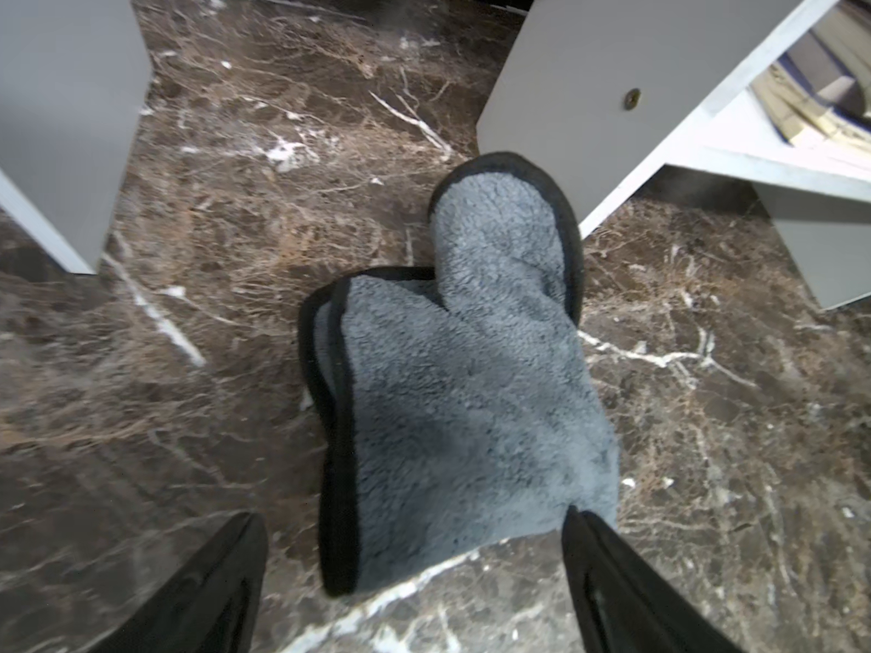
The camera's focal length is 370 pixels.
Figure out the distance from the fingertips to the soft dark grey fluffy cloth at (485, 439).
about 5.0 centimetres

